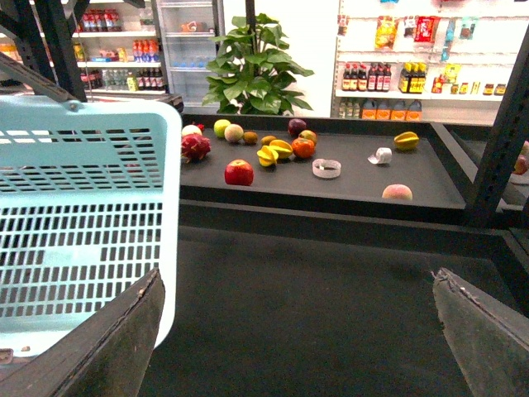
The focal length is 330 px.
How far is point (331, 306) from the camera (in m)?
0.645
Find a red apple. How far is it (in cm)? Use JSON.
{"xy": [237, 173], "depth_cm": 104.9}
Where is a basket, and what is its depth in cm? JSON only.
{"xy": [91, 169], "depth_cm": 50.8}
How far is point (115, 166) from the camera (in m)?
0.518
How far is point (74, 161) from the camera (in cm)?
49.0
